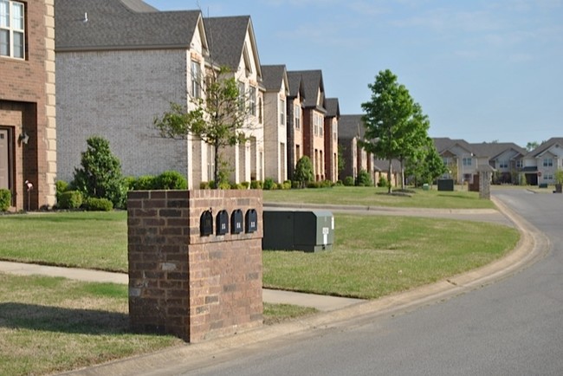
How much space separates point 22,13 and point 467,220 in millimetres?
18027

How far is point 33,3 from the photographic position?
26.8 m

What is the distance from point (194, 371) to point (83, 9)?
112 feet

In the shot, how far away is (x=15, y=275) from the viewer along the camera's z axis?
13.6m

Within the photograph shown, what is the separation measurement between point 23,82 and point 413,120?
38.6 m

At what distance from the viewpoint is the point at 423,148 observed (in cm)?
7356

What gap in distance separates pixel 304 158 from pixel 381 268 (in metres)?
44.2

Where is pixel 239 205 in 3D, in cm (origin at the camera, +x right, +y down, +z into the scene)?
(-52, 22, 1024)

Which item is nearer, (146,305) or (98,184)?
(146,305)

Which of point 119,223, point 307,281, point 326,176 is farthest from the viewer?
point 326,176

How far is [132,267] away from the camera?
32.1ft

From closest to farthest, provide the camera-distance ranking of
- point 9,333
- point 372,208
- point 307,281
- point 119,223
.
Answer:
point 9,333
point 307,281
point 119,223
point 372,208

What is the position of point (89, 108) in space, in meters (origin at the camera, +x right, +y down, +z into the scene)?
(-8.79, -3.63, 38.00)

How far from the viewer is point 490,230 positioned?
2786 centimetres

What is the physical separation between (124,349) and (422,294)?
6.60 metres

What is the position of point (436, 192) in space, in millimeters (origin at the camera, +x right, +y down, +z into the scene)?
(12658, 388, 67562)

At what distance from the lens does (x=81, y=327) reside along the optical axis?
9875 millimetres

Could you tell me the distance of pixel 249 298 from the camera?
10.3m

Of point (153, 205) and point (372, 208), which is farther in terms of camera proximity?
point (372, 208)

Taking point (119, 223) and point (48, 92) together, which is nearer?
point (119, 223)

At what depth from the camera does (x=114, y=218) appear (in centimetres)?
2453

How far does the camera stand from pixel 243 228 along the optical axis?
1036cm

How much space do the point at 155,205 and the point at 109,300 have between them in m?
2.79
